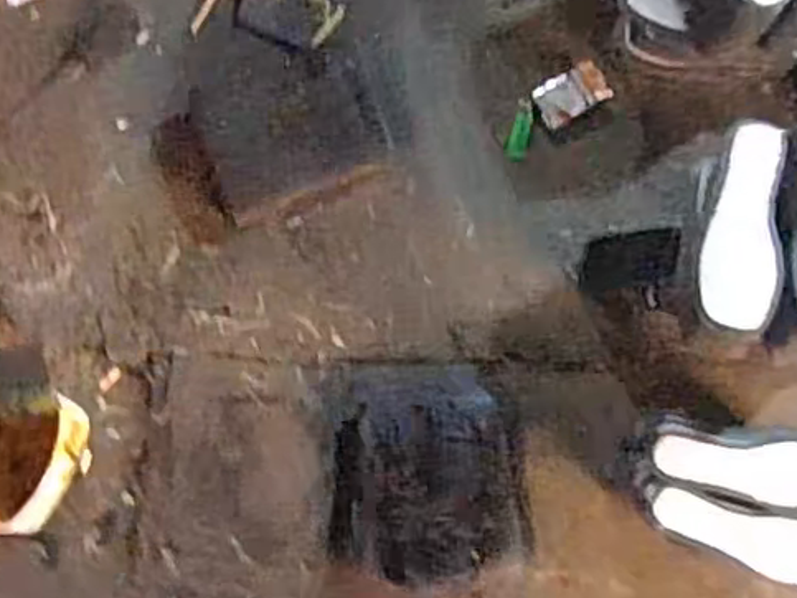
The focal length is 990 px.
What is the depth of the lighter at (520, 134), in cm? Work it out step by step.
Endpoints: (531, 101), (512, 161)
True size ~ 9.2 cm
Apparent size = sqrt((531 - 512)**2 + (161 - 101)**2) = 63 px
Depth = focal length * true size / apparent size = 990 * 9.2 / 63 = 144.6 cm
